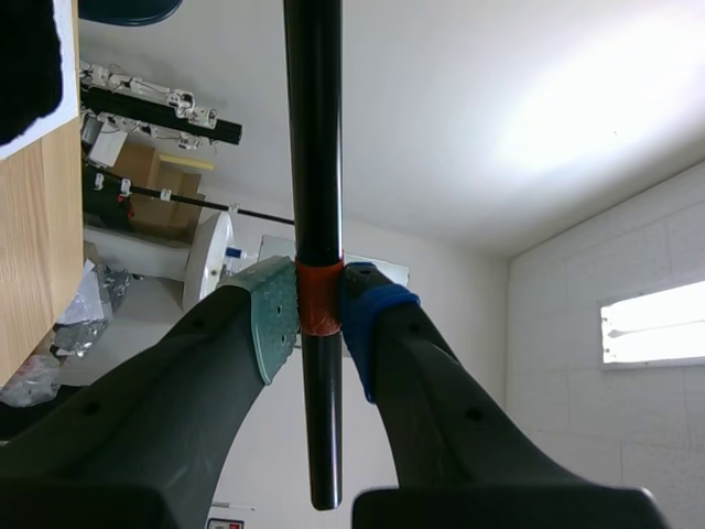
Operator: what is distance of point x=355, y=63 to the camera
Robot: 1.56 metres
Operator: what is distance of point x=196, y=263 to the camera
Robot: 2.08 metres
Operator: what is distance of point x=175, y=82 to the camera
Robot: 1.74 metres
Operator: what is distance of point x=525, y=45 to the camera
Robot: 1.40 metres
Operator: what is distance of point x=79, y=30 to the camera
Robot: 1.55 metres
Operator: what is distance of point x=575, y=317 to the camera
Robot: 2.30 metres
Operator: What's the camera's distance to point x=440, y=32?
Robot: 1.39 metres
